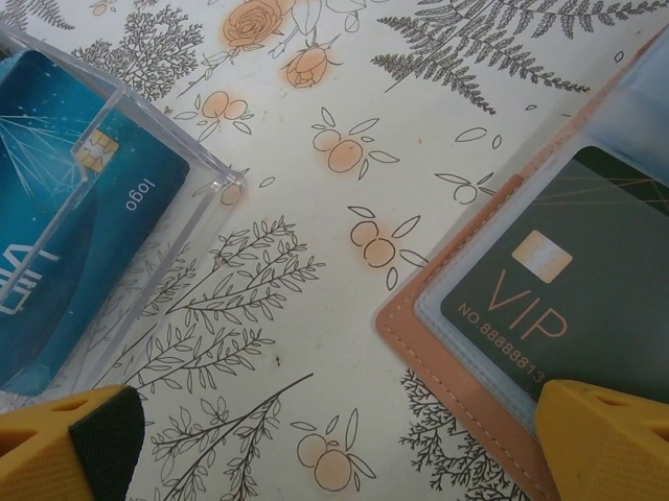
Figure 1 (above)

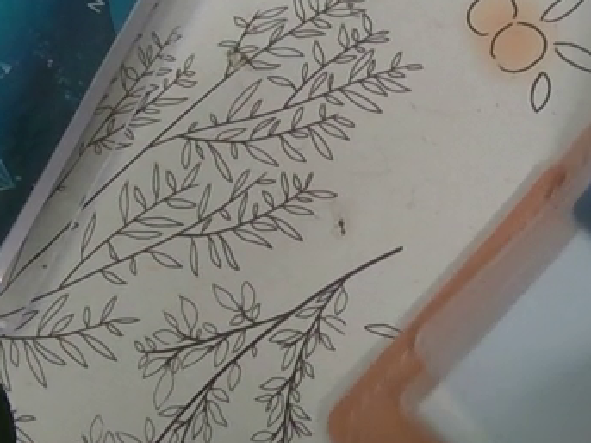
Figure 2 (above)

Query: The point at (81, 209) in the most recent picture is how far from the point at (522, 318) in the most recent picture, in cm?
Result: 8.7
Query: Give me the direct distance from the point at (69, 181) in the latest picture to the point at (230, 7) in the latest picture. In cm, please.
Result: 4.8
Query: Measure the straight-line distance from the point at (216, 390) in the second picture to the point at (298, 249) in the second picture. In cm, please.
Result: 2.9
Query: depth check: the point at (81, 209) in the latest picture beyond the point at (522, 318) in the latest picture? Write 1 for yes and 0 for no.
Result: 1
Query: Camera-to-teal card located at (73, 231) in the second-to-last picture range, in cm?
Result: 12.5
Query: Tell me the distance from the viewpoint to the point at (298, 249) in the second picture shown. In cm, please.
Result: 12.4
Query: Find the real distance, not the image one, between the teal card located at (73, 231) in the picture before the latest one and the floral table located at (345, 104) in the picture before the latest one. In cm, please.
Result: 9.8
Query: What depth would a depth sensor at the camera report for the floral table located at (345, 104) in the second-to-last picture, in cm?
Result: 14.7
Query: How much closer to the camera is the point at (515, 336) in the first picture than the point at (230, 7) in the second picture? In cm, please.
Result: 3.4
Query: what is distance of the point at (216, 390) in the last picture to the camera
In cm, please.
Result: 12.5
